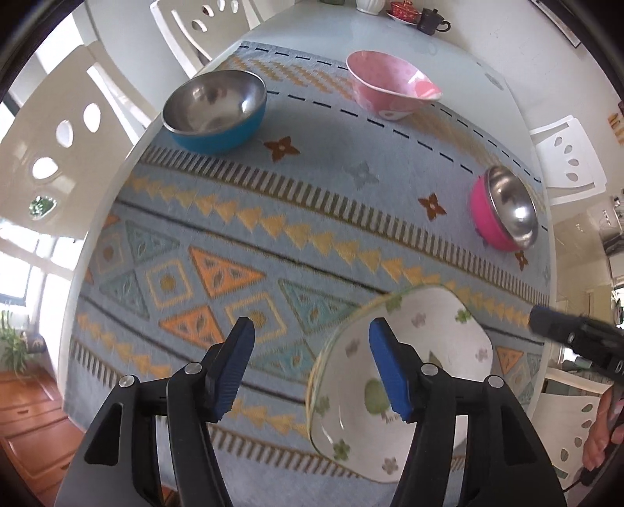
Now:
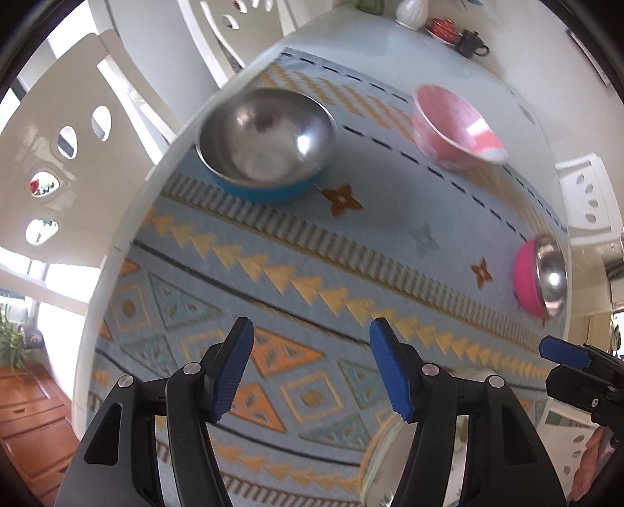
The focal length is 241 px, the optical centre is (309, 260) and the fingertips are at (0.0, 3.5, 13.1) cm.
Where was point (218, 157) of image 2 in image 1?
[177, 121]
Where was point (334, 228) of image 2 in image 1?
[274, 169]
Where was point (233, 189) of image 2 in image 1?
[184, 140]
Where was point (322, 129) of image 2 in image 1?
[257, 92]
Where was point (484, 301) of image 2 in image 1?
[438, 232]
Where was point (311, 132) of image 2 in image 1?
[250, 97]
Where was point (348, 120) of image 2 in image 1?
[292, 90]
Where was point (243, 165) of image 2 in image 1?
[199, 128]
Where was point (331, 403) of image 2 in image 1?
[274, 325]
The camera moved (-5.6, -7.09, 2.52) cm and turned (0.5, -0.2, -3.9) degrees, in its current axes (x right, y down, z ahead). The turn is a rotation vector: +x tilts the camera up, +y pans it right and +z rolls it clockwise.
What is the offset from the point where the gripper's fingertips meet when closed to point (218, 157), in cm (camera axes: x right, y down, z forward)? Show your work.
Match in image 1: (177, 121)
Lens distortion: too large to triangulate
Depth: about 18.0 cm
Right of the camera: about -7.7 cm
Down from the camera: about -8.7 cm
Offset = (right, down, depth) - fingertips = (-7.7, -8.7, 18.0) - (0.0, 3.5, 13.1) = (-7.7, -12.2, 4.9) cm
Would closing now pinch that exact spot? no
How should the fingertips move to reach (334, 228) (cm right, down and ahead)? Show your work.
Match in image 1: (274, 169)
Lens distortion: too large to triangulate
Depth: about 23.1 cm
Right of the camera = (x - centre x) * depth / focal length = (334 - 309) * 23.1 / 241 = 2.4 cm
Down from the camera = (y - centre y) * depth / focal length = (228 - 260) * 23.1 / 241 = -3.1 cm
Offset = (right, down, depth) - fingertips = (2.4, -3.1, 23.1) - (0.0, 3.5, 13.1) = (2.4, -6.6, 10.0) cm
Would closing now pinch that exact spot? no
